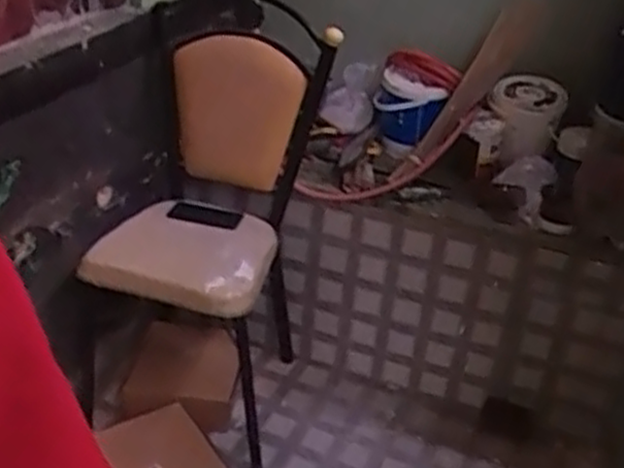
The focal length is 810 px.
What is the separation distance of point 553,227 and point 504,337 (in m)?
0.315

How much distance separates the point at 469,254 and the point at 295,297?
48.4 centimetres

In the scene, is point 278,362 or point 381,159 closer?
point 381,159

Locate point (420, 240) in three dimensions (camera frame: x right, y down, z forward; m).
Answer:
(0.254, 0.016, 1.892)

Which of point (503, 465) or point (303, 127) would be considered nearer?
point (303, 127)

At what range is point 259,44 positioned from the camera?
1745 millimetres

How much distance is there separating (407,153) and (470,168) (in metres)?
0.159

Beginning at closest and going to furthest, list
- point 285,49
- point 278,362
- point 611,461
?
point 285,49, point 611,461, point 278,362

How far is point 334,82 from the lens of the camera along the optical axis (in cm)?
197.6

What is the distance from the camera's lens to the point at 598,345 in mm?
1883

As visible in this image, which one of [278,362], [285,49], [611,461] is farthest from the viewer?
[278,362]

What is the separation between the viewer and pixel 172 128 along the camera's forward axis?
1.875m

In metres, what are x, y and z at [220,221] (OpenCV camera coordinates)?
(-0.207, -0.029, 1.821)

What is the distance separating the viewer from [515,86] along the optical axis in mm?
1986

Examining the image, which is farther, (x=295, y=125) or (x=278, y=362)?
(x=278, y=362)

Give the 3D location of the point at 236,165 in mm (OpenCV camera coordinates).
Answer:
(-173, -157, 1854)

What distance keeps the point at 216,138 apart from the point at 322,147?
0.304m

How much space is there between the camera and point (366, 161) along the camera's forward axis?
6.423 feet

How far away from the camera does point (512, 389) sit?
2.019 m

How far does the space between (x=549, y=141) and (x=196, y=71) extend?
0.844 meters

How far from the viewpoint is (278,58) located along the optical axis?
1.730 meters

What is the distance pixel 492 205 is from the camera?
189.5 centimetres

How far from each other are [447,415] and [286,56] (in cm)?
103.2
